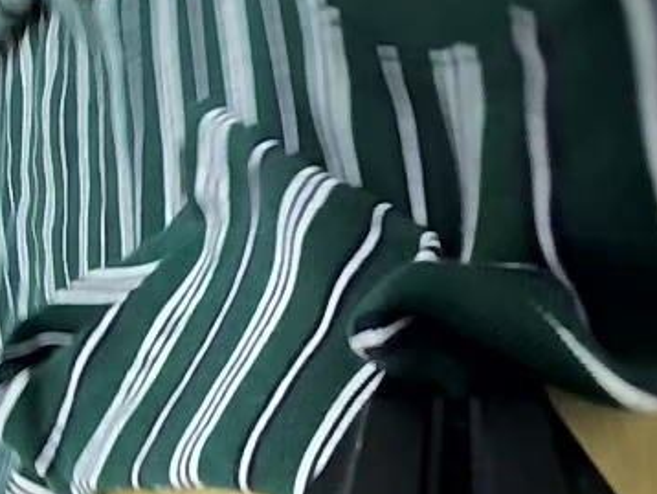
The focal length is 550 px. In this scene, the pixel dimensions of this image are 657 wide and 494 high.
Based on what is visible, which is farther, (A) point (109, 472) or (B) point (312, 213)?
(A) point (109, 472)

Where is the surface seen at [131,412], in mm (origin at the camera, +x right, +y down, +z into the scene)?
(-58, 50, 178)

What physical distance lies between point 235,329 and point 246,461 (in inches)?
1.37

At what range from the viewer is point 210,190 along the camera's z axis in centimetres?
17.6

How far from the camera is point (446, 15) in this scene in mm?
123

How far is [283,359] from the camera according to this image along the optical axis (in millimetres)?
133

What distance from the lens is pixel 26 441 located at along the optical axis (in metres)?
0.212

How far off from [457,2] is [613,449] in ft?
0.312

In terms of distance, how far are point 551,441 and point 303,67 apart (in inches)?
4.73

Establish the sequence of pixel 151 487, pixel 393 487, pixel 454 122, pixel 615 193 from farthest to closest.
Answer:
pixel 151 487 → pixel 454 122 → pixel 615 193 → pixel 393 487

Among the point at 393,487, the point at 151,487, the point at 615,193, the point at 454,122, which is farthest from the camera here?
the point at 151,487

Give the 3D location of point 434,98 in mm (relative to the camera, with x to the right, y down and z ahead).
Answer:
(23, -32, 124)

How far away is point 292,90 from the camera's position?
15.8cm

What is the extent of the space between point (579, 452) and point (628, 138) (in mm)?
56

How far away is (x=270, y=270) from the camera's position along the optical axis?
0.475ft

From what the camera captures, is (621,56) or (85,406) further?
(85,406)

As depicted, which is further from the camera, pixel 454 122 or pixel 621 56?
pixel 454 122

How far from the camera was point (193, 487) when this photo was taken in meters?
0.149

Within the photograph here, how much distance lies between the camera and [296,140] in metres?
0.153

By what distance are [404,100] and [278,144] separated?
42mm

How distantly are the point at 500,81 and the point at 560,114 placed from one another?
1.6 centimetres

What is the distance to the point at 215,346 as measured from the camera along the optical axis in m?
0.157

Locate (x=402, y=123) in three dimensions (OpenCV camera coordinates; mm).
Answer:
(17, -28, 130)
